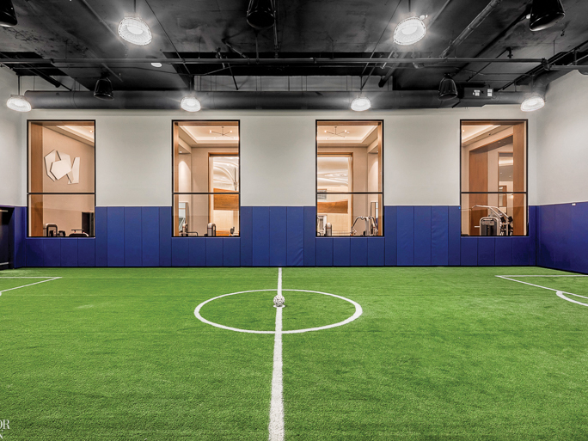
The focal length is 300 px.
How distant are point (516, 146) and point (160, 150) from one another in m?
12.0

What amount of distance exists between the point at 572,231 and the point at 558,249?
707 mm

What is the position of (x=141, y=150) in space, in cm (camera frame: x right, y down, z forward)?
(-494, -227, 943)

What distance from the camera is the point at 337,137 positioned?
14795 millimetres

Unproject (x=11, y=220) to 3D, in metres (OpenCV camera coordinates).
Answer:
(-8.79, 0.00, 8.91)

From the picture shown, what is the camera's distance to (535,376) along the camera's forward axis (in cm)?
258

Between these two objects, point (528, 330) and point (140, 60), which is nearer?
point (528, 330)

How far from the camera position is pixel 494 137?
46.1ft

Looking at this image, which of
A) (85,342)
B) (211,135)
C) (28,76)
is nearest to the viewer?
(85,342)

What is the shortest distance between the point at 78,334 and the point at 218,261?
610cm

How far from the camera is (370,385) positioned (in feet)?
7.83

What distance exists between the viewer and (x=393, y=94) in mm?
8838

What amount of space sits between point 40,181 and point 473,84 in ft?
46.9

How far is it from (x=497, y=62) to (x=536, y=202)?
4.94m

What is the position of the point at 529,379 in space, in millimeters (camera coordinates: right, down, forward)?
(1928, 1305, 2536)

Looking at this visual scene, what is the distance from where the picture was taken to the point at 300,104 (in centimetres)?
885

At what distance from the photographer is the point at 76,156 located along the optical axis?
1364cm

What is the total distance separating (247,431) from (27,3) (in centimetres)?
840

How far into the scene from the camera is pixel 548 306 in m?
4.81

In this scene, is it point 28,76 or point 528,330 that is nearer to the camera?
point 528,330

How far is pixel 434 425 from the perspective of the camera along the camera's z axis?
6.38 ft

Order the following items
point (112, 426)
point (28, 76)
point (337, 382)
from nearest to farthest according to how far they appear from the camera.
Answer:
point (112, 426), point (337, 382), point (28, 76)

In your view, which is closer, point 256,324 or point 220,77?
point 256,324
